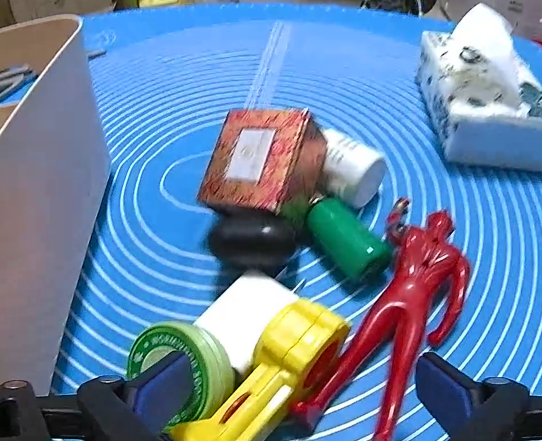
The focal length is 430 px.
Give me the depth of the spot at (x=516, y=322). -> 20.5 centimeters.
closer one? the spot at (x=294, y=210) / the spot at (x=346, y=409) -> The spot at (x=346, y=409).
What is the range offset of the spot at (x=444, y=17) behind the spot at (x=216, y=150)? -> 134.5 centimeters.
